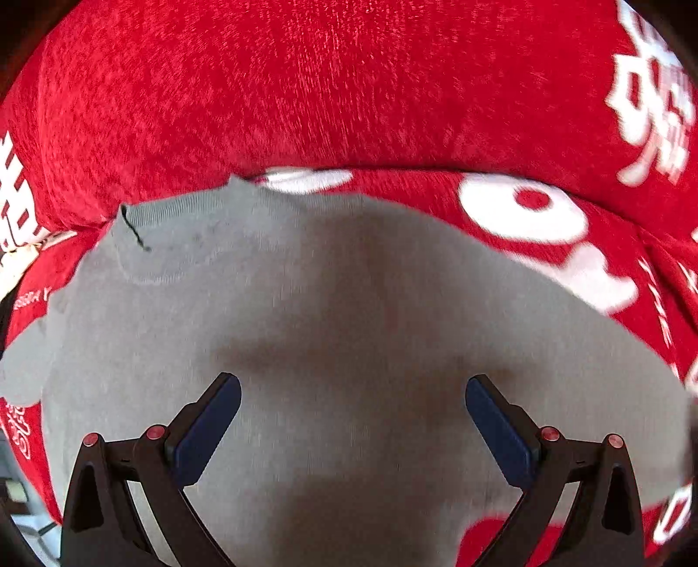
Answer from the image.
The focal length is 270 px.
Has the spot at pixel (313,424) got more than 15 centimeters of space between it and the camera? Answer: no
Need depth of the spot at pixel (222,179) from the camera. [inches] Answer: 6.9
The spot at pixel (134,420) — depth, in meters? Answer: 0.106
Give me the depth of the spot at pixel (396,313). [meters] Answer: 0.130
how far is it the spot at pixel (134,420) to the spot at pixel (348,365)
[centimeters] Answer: 13.1
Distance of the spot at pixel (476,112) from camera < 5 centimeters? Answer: no
